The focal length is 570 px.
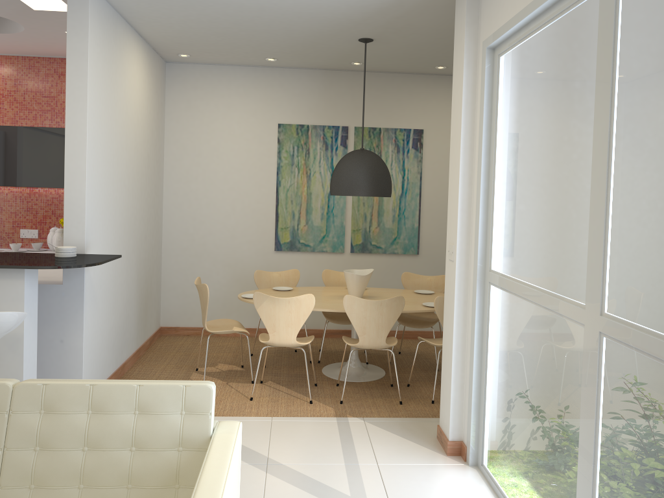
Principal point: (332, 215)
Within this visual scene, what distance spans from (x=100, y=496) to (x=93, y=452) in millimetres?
162

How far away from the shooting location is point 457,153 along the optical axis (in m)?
3.82

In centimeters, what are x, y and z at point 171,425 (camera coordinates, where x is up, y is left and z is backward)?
(-83, 63, -226)

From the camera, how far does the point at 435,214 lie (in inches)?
273

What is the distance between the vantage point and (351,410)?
4.58 meters

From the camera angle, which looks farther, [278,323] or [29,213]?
[29,213]

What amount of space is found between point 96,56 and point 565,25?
336cm

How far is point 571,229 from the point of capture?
8.35ft

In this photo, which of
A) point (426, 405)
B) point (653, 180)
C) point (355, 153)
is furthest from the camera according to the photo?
point (355, 153)

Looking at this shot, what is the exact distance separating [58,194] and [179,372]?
2.74 meters

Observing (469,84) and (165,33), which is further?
(165,33)

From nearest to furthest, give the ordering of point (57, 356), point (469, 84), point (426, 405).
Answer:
point (469, 84) < point (57, 356) < point (426, 405)

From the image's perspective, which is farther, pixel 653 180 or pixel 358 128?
pixel 358 128

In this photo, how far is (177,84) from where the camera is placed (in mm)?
6679

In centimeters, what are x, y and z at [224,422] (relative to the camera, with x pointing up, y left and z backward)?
(-86, 45, -239)

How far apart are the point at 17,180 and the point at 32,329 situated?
3129mm

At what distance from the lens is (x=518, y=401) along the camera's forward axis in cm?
308

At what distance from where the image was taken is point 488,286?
11.7ft

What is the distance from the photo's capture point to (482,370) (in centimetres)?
362

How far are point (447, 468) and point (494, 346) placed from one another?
86cm

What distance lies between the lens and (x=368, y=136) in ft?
22.4

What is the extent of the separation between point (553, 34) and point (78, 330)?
12.3 feet

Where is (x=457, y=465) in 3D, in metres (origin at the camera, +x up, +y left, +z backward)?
(-1.60, -0.80, -3.68)
